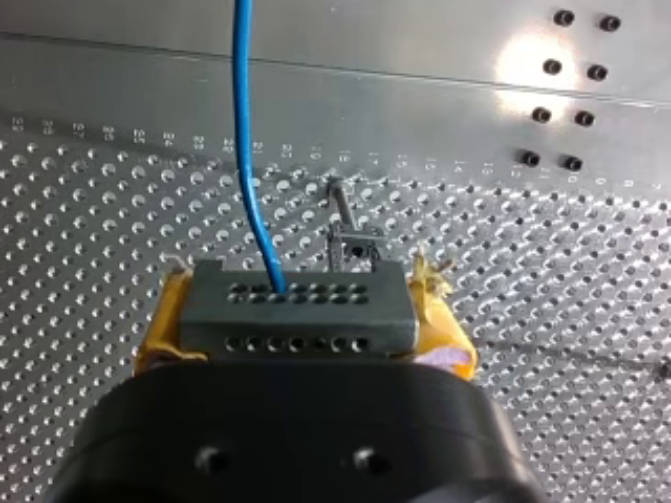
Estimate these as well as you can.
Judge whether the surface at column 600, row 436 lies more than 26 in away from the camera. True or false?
false
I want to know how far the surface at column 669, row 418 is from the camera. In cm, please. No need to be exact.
53 cm
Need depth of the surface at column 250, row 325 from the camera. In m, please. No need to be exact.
0.11 m
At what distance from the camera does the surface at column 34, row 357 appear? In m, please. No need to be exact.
0.47 m
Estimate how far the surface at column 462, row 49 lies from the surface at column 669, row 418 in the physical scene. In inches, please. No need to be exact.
14 in
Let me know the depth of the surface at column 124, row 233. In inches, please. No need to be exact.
17 in
